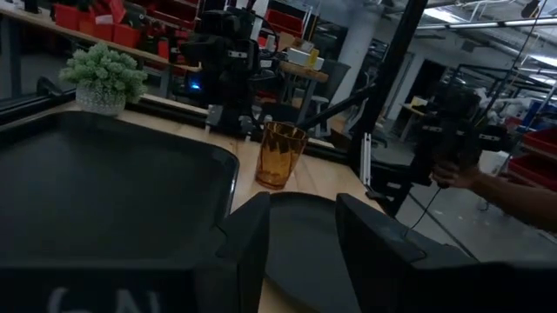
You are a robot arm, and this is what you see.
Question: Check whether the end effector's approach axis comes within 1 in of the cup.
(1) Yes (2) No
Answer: (2)

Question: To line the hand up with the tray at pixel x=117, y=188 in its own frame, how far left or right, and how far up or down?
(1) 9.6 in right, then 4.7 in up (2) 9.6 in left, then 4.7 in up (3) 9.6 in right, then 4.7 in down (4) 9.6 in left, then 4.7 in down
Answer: (4)

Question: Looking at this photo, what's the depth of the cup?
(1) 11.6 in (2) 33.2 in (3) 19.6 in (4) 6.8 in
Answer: (3)

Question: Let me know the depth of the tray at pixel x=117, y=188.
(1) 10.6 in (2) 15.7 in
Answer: (2)

